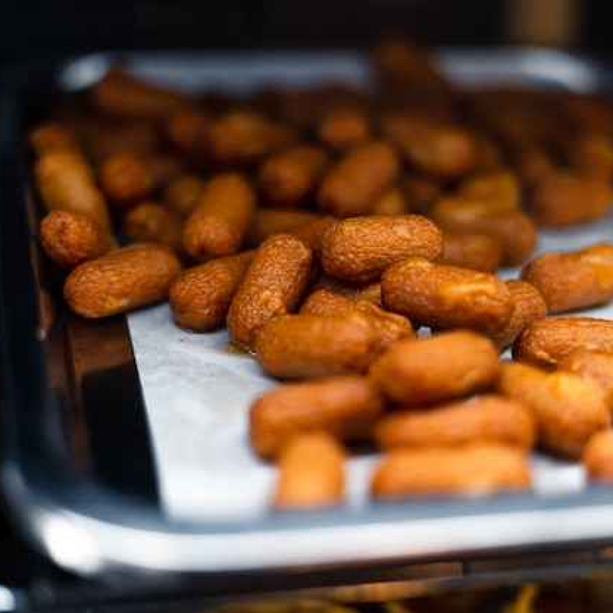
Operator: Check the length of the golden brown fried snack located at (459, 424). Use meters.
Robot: 0.072
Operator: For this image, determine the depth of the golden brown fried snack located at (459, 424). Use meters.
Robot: 0.788
